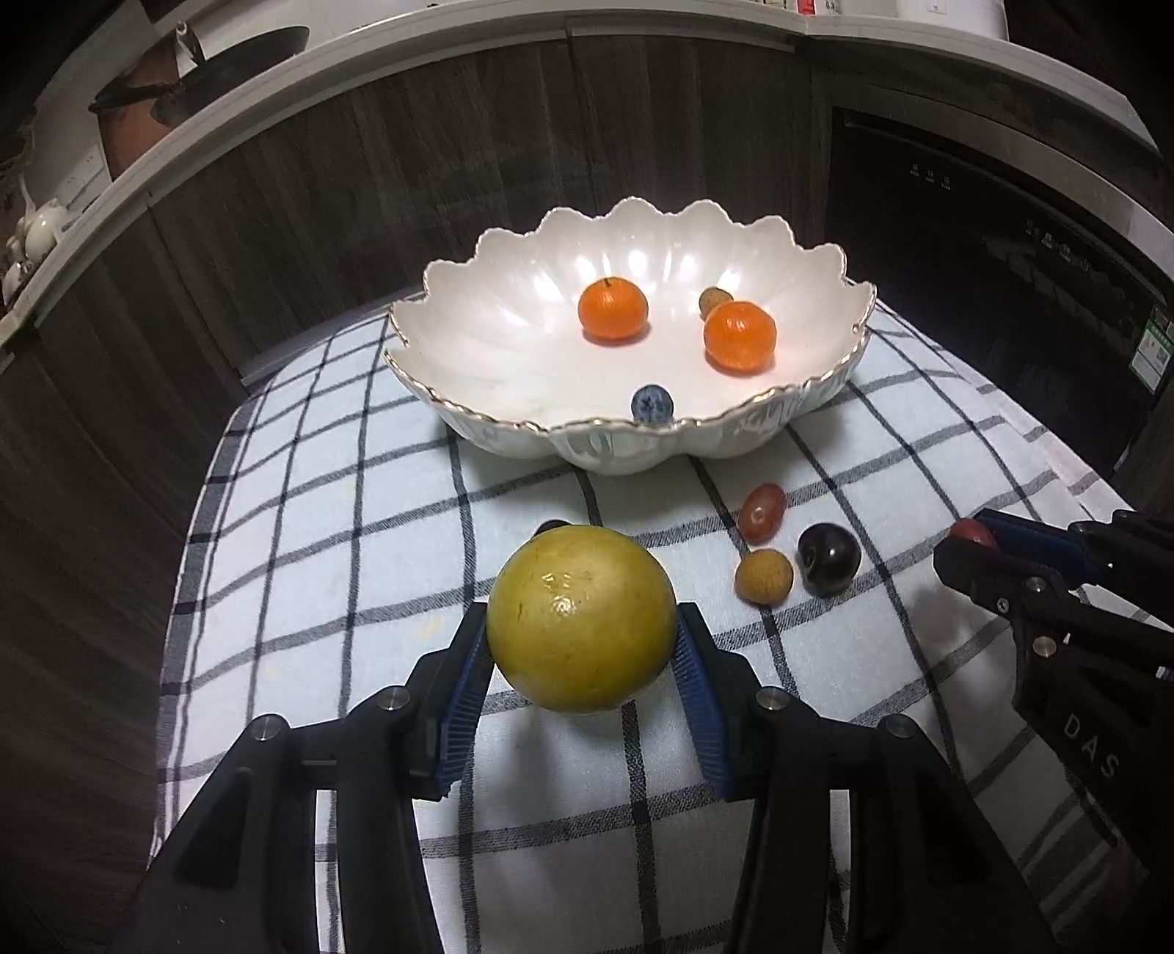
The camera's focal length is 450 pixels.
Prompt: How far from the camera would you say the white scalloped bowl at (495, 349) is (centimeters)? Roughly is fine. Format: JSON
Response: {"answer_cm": 29}

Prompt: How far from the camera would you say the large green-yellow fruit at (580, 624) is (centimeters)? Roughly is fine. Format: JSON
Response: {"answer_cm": 9}

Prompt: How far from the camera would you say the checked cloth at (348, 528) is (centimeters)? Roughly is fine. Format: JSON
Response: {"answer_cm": 22}

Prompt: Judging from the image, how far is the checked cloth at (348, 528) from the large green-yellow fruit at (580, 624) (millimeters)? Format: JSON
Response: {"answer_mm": 186}

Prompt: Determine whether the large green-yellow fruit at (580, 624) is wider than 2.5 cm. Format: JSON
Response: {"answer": true}

